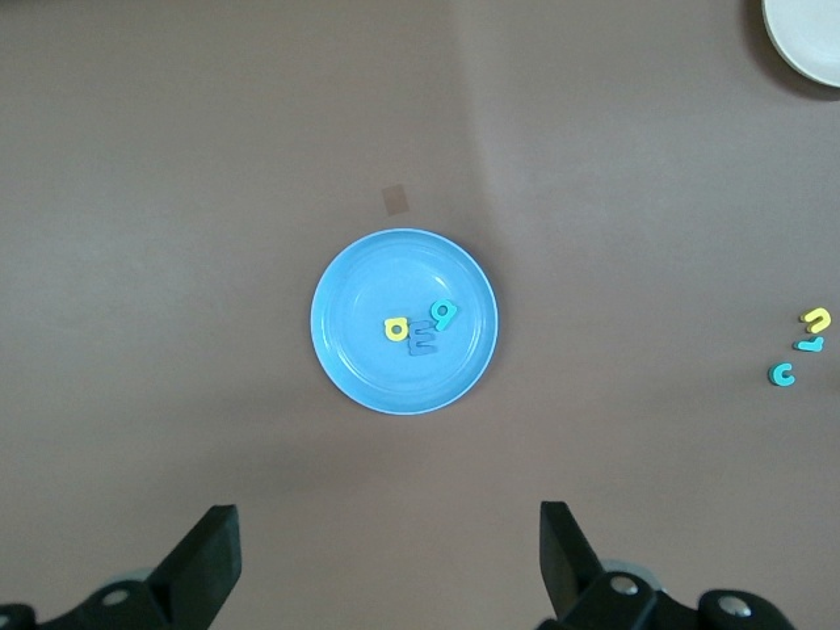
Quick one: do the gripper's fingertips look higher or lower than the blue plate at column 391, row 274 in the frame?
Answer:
lower
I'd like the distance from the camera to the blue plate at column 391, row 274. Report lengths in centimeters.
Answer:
55.3
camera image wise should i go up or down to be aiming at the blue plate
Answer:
up
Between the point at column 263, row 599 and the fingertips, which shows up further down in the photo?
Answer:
the point at column 263, row 599
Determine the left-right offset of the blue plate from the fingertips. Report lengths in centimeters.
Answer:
2.5 to the left
